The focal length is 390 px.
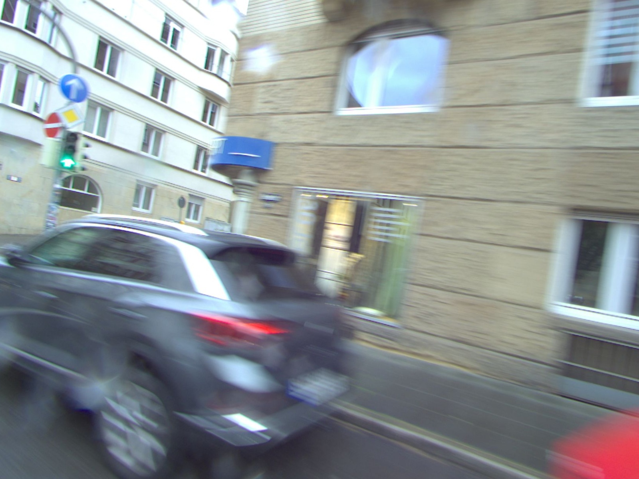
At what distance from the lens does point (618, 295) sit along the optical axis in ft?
16.2

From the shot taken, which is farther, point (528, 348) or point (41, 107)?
point (41, 107)

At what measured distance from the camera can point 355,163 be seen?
7.05 metres

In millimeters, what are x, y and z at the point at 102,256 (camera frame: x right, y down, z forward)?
(-1686, 129, 3126)

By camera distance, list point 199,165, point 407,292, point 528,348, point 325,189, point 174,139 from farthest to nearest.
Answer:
point 199,165 > point 174,139 > point 325,189 > point 407,292 > point 528,348

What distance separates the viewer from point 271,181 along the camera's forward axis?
8.00 metres

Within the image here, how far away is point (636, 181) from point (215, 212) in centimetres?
2619

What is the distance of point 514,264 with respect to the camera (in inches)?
216

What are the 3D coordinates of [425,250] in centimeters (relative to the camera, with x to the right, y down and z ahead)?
(169, 17, 617)

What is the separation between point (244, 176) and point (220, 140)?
0.89 m

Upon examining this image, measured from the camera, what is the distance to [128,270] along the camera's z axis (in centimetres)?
324

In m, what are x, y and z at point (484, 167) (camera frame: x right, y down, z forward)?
(2.47, -1.03, 5.85)

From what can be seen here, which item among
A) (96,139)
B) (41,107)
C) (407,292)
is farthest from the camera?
(96,139)

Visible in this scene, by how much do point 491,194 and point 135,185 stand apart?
72.1 feet

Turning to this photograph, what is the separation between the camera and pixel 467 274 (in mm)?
5807

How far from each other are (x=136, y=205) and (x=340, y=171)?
20.2m

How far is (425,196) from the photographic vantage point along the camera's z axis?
6287 millimetres

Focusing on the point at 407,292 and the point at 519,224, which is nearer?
the point at 519,224

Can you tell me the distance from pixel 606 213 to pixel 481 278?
1782 mm

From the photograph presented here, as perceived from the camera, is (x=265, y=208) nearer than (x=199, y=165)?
Yes

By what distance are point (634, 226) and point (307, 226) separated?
5.30m

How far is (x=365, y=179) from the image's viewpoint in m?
6.92

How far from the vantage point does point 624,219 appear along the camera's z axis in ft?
16.5
